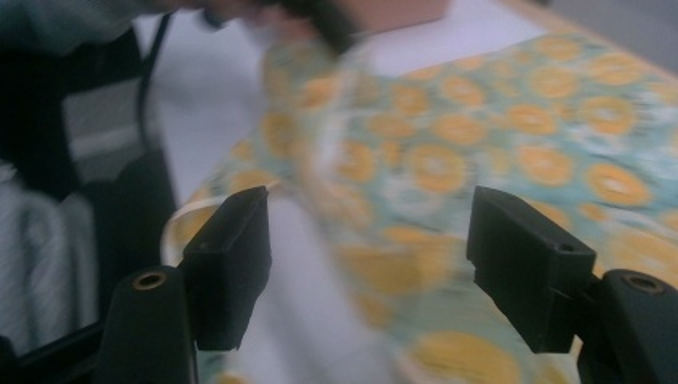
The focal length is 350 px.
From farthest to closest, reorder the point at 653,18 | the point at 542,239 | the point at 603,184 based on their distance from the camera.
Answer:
the point at 653,18, the point at 603,184, the point at 542,239

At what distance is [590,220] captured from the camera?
0.809ft

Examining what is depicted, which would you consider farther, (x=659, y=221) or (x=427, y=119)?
(x=427, y=119)

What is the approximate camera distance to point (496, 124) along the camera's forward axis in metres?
0.328

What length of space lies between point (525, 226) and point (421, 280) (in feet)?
0.494

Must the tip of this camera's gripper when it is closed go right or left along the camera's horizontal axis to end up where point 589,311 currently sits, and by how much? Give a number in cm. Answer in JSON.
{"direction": "right", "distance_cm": 4.0}

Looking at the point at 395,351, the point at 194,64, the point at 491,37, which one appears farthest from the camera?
the point at 491,37

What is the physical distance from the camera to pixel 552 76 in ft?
1.214

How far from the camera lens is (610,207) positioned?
10.25 inches

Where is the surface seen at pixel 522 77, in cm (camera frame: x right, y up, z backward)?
(20.0, 12.5, -37.5)

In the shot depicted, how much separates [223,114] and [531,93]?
317 millimetres

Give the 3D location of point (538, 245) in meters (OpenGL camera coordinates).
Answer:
(0.043, -0.011, -0.074)

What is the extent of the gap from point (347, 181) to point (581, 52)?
324 mm

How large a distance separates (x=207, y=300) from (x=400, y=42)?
0.439 m

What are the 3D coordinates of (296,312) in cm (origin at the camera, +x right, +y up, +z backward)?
(-2.6, -7.7, -22.2)

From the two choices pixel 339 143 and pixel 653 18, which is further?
pixel 653 18

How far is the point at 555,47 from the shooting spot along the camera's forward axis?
0.397m

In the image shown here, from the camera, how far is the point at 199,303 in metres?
0.072

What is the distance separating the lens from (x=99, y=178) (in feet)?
1.059

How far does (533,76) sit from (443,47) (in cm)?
11.5

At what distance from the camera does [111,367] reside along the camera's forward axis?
4.8 cm

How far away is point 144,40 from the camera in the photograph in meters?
0.426

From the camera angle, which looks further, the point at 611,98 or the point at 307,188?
the point at 611,98

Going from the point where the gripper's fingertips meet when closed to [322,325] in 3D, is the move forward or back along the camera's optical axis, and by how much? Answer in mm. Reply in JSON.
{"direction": "forward", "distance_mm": 105}

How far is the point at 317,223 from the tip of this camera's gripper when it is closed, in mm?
151

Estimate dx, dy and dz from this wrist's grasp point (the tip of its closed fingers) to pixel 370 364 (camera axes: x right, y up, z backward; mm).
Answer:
(10, -91, -87)

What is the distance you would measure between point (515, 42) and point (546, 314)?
1.551 feet
